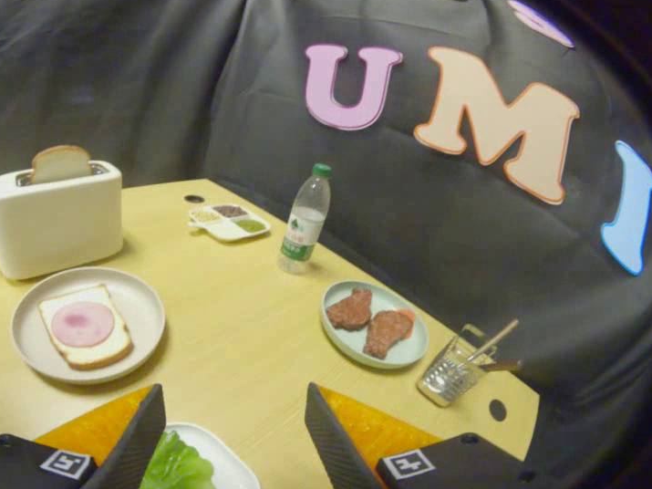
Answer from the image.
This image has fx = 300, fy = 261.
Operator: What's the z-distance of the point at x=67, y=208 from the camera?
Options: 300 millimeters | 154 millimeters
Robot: 300 millimeters
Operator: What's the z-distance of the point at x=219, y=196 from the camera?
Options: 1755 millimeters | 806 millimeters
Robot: 806 millimeters
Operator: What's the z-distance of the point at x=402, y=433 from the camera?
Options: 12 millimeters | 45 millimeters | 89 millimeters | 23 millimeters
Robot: 89 millimeters
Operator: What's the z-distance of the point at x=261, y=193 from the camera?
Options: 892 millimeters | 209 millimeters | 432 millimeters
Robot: 892 millimeters
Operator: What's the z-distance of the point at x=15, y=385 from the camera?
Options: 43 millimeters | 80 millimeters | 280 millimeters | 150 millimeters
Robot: 150 millimeters
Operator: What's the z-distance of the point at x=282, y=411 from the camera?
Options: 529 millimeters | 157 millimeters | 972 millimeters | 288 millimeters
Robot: 288 millimeters
